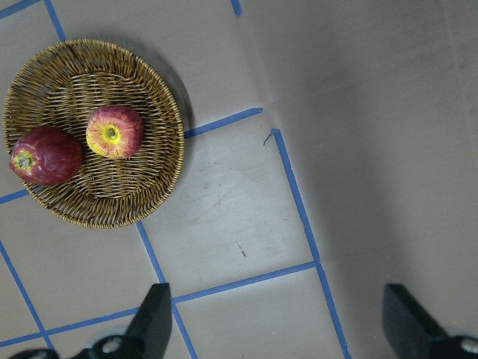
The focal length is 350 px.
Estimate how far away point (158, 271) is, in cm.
54.7
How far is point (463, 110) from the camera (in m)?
0.449
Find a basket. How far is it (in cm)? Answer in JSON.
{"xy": [77, 76], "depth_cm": 48.1}
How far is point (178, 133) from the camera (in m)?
0.450
